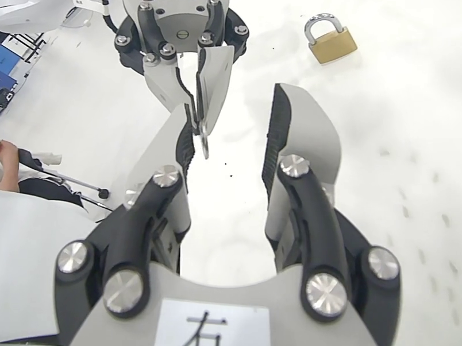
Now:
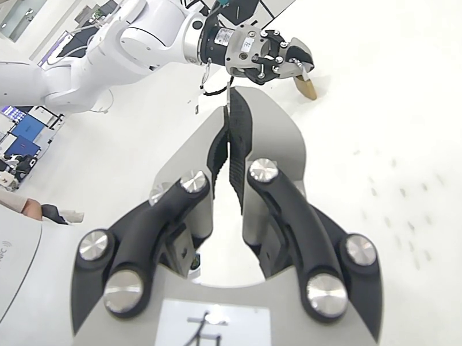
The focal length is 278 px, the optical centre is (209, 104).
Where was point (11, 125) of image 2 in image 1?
out of view
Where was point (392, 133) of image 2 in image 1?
[438, 136]
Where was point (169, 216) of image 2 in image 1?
on the gripper
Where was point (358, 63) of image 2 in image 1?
[394, 31]
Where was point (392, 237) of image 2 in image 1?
[426, 277]
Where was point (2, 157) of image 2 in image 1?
out of view
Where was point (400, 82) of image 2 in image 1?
[453, 67]
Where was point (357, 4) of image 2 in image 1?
out of view
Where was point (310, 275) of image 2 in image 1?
on the gripper
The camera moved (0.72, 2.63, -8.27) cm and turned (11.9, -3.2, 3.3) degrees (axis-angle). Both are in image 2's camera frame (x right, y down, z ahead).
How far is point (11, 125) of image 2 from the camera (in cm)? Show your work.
Same point in image 1: out of view, so can't triangulate
Estimated depth ≈ 425.4 cm
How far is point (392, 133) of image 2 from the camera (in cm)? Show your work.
Same point in image 1: (438, 136)
Lens distortion: too large to triangulate
Estimated depth ≈ 26.8 cm
